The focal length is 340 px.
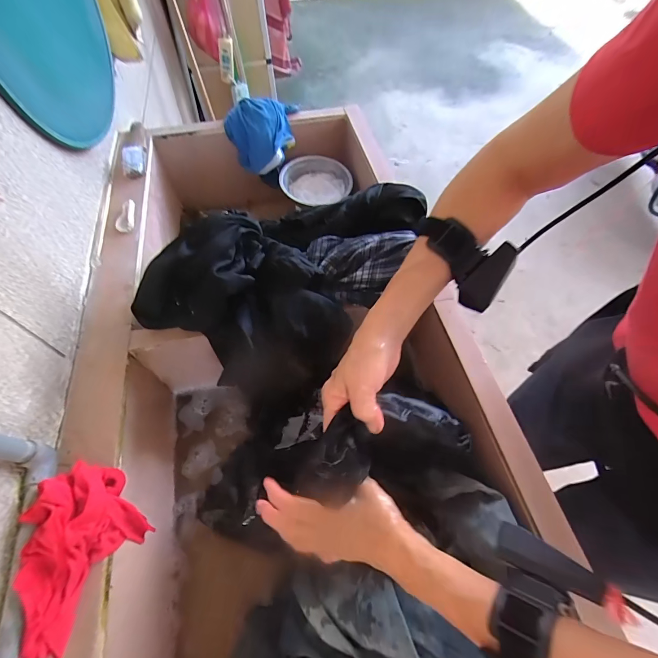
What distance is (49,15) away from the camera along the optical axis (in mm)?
477

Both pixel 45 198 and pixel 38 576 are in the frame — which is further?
pixel 45 198

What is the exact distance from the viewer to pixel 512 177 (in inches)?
12.30

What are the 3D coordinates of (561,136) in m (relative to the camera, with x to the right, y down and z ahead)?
(0.189, -0.157, 0.280)

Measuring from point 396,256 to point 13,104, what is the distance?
0.525 meters

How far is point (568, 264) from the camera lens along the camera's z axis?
161.9cm

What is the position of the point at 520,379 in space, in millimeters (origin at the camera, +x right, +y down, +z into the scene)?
(781, 206, 1404)

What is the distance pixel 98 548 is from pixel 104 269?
404mm

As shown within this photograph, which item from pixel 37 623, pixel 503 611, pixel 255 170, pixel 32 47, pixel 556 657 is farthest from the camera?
pixel 255 170

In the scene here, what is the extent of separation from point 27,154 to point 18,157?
0.023 meters

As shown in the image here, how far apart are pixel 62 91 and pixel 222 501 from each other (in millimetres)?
659

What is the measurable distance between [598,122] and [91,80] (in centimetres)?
70.6

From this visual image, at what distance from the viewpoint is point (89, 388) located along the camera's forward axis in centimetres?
44.7

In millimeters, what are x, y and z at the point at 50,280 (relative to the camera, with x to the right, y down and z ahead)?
(-372, -65, 458)

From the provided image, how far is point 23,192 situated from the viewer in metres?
0.432

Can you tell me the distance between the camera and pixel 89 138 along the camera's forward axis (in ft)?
1.872

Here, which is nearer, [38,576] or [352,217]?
[38,576]

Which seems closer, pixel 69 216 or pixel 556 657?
pixel 556 657

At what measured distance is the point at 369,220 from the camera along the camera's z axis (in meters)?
0.554

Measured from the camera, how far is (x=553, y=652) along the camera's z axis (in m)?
0.211

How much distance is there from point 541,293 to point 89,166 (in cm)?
176.8

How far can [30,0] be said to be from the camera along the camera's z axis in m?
0.449

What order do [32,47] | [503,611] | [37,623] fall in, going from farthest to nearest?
[32,47] > [37,623] > [503,611]
